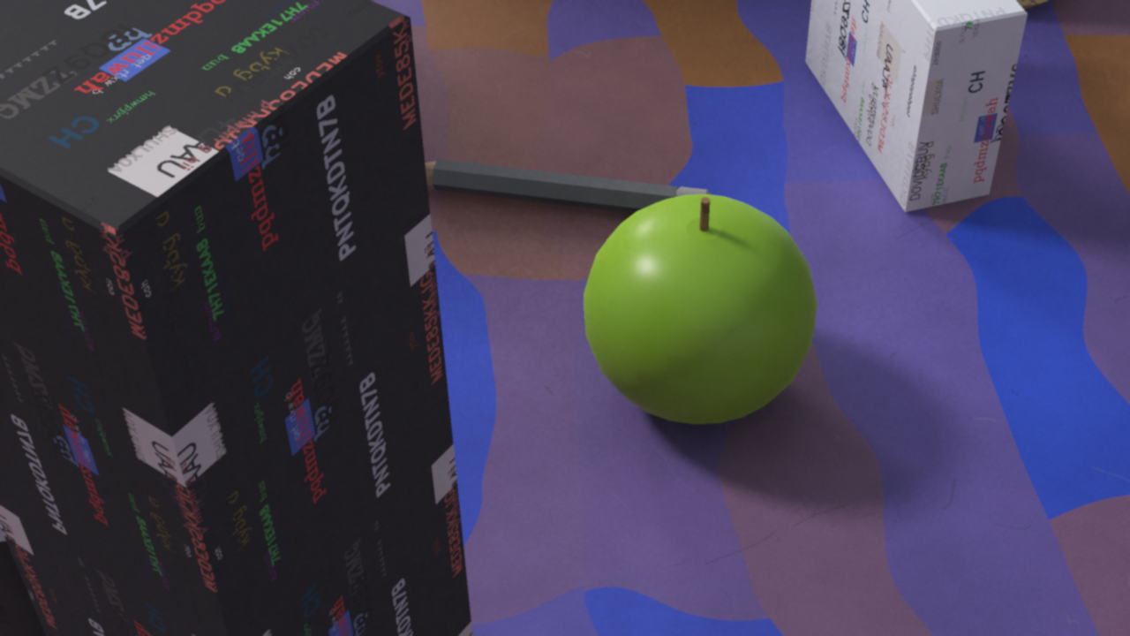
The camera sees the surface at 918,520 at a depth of 448 millimetres.
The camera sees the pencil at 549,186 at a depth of 538 millimetres.
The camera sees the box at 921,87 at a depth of 505 millimetres.
